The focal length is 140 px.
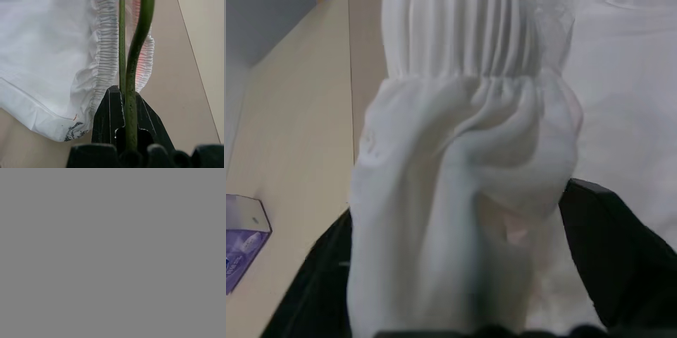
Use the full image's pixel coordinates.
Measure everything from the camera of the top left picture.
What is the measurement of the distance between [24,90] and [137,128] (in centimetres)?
14.8

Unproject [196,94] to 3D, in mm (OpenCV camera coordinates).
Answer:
(180, 24, 292)

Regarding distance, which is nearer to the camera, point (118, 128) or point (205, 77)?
point (118, 128)

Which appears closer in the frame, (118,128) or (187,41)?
(118,128)

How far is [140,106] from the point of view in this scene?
6.8 cm

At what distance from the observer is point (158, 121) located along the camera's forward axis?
0.065 meters

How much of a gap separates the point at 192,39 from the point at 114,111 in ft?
1.072

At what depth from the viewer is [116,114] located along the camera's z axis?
64 millimetres

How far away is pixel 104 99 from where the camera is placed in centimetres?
7.3

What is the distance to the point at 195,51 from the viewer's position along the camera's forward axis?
31.1 cm

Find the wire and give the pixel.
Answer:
(130,70)

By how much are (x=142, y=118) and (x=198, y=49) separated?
12.85 inches

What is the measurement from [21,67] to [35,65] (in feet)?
0.049

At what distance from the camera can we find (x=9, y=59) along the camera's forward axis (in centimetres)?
16.5

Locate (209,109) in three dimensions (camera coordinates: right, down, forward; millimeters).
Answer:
(216, 56, 303)

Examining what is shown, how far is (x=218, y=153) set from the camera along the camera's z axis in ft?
0.149

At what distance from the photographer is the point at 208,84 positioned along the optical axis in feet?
1.028
